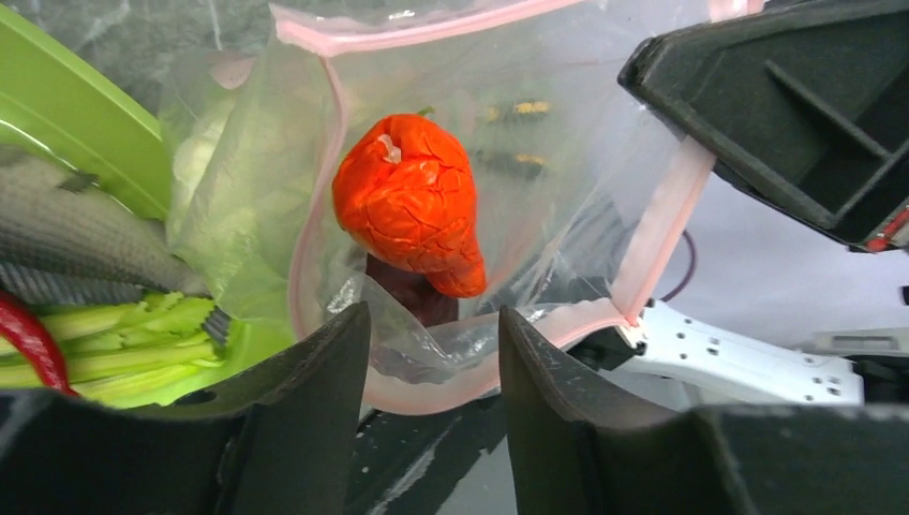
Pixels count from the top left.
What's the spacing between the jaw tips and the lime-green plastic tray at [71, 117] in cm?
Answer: 26.0 cm
